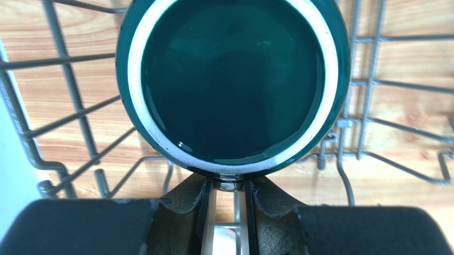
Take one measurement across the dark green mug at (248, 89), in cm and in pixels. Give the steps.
Actual span ≈ 8.6 cm
Endpoints: (119, 89), (347, 89)
Span in the image = 347 - 119 = 228 px
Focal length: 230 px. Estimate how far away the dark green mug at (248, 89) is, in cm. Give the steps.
Depth = focal length · actual span / span in the image = 230 · 8.6 / 228 = 8.7 cm
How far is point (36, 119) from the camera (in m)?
0.20
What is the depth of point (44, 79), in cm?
18.6
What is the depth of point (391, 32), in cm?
15.6
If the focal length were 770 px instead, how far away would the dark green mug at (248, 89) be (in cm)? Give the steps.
Depth = focal length · actual span / span in the image = 770 · 8.6 / 228 = 29.0 cm
